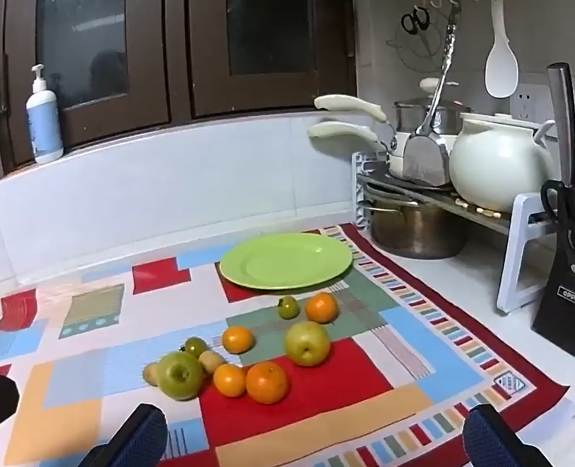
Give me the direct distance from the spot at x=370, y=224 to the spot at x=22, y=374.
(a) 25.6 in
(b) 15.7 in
a
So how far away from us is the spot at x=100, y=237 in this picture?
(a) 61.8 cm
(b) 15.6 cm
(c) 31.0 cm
a
